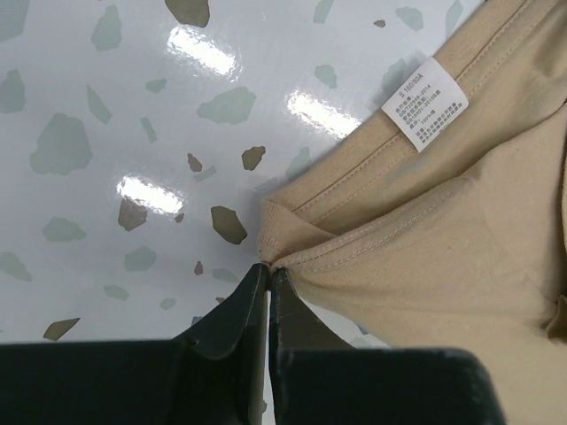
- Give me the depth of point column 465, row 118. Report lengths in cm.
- The camera is 16.1 centimeters from point column 465, row 118.
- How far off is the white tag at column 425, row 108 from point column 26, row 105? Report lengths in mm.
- It's about 167 millimeters.
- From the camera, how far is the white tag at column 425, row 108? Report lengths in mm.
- Roughly 155 millimeters from the viewpoint.
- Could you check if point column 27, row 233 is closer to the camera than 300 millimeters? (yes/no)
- yes
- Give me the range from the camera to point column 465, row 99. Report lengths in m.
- Roughly 0.157 meters from the viewpoint.
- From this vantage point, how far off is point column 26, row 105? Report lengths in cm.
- The camera is 13.4 centimeters from point column 26, row 105.
